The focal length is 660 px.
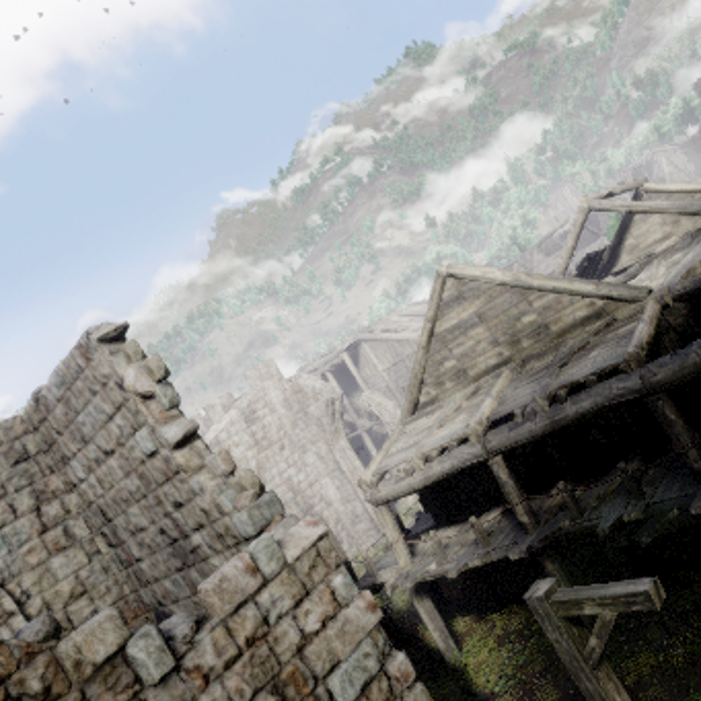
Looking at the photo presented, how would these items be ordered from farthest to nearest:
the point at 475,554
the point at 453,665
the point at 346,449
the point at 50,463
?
the point at 346,449
the point at 453,665
the point at 475,554
the point at 50,463

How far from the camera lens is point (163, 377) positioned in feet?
32.1

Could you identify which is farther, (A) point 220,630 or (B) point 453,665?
(B) point 453,665

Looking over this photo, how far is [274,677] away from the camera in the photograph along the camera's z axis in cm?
760

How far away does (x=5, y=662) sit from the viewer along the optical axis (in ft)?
21.1

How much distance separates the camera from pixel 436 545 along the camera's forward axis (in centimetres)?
1663

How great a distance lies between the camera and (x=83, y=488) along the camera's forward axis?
1223 cm

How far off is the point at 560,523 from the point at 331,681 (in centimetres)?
751

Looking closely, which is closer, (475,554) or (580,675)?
(580,675)

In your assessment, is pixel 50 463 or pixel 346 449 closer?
pixel 50 463

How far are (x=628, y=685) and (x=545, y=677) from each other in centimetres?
263

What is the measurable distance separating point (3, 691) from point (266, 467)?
1110 inches

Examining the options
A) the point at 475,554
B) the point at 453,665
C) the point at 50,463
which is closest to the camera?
the point at 50,463

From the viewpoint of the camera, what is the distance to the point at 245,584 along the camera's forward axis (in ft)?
25.5

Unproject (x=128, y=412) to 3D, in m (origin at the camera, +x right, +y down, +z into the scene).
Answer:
(-3.09, 0.84, 10.03)

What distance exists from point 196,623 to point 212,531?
2.32 metres

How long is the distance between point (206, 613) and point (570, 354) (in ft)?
30.8

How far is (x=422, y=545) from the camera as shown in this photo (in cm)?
1875

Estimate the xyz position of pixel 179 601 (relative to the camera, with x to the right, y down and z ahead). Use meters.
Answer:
(-2.61, 3.95, 11.29)

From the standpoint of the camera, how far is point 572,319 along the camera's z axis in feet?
48.5

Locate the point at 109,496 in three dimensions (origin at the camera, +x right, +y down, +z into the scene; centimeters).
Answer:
(-382, 233, 1159)

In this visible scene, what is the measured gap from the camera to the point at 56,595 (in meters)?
11.9

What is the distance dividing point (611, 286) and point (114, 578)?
11254mm
